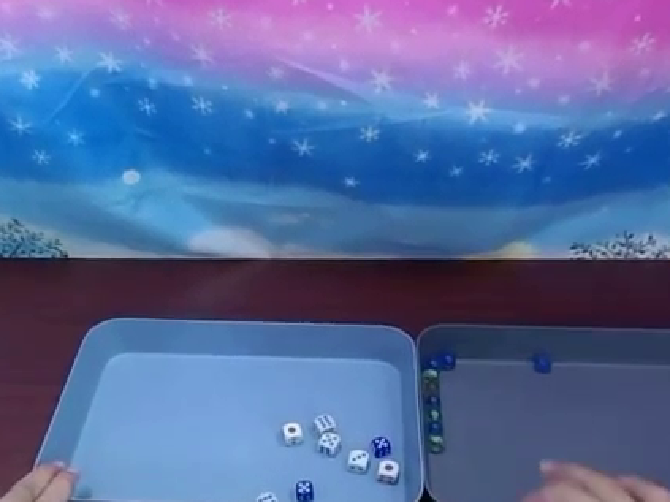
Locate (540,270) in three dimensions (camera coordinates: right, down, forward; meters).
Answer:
(0.210, 0.024, 0.786)

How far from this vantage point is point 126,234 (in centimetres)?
69.8

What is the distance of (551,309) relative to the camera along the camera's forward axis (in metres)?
0.80

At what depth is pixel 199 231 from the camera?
69.5cm

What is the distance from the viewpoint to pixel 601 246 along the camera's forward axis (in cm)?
74.0

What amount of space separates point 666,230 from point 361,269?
0.952ft

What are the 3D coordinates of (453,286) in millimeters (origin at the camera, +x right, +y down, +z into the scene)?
(121, 42, 783)

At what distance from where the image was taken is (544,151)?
1.956ft

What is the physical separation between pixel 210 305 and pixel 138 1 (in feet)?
1.14

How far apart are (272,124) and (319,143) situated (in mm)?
40

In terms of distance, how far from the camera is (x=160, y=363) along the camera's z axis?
0.58 meters

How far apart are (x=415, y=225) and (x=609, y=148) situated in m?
0.17

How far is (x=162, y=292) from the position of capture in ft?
2.50

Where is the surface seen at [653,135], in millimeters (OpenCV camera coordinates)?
(248, -99, 614)

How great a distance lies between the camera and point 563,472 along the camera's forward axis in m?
0.41

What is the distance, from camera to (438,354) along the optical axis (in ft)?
2.04
